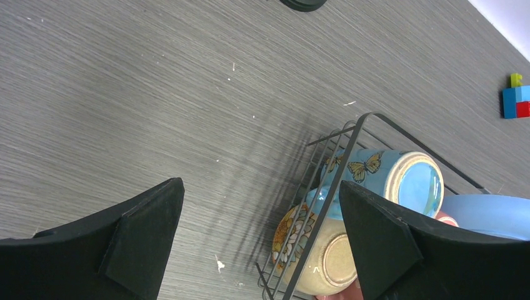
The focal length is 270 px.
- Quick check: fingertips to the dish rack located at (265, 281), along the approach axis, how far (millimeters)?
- 6 millimeters
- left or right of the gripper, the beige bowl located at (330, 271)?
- Right
